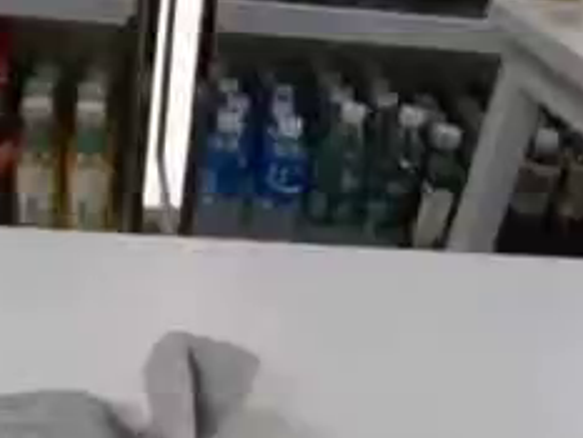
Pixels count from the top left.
Measured from the camera, the farther of pixel <576, 316> and pixel <374, 93> is pixel <374, 93>.
Pixel <406, 188> lies at roughly 1195 millimetres from the camera.
The z-distance from the camera to pixel <549, 161> is 1244 millimetres.
Looking through the camera, pixel <121, 41> is about 1226 millimetres away.
Pixel <416, 16> sits 1063 millimetres from the camera.
The depth at pixel <404, 256> is 353 millimetres.
Measured point to point, pixel <576, 316> and pixel <549, 161> are 946 millimetres apart.
